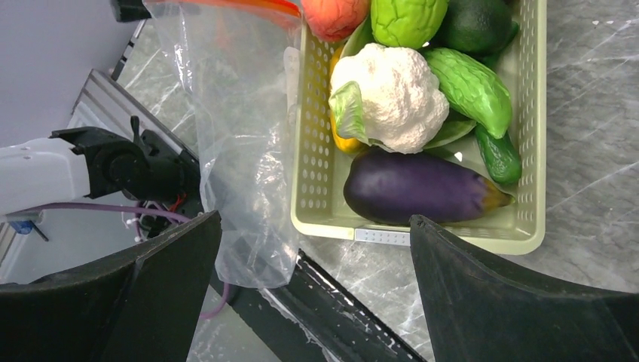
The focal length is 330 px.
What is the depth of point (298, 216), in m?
0.318
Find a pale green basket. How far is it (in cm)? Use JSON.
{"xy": [520, 222], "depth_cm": 28.7}
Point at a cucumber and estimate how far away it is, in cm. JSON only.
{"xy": [499, 154], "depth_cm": 29.1}
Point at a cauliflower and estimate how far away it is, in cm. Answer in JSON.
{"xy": [386, 102], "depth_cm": 24.7}
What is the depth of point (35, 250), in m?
0.623
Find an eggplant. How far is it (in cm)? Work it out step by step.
Position in the image: (400, 186)
Endpoints: (346, 181), (512, 202)
Apparent span = √((512 - 346)² + (202 - 181)²) = 167 px
Real span ≈ 14.9 cm
Depth = focal length · real span / apparent span = 330 · 14.9 / 167 = 29.4 cm
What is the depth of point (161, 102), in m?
0.521
